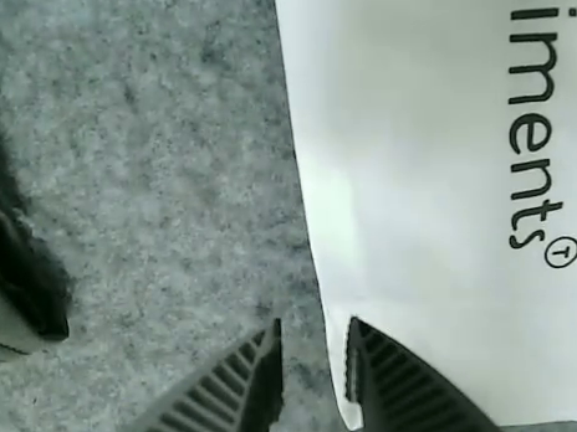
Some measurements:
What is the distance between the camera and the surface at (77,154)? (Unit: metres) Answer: 0.163 m.
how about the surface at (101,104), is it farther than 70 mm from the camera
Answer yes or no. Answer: Yes.
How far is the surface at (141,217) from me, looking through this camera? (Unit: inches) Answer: 6.7 in.
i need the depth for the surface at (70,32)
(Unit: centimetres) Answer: 14.7 cm.
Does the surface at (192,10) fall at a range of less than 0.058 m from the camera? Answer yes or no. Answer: No.
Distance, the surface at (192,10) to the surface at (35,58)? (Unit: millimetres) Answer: 43 mm.
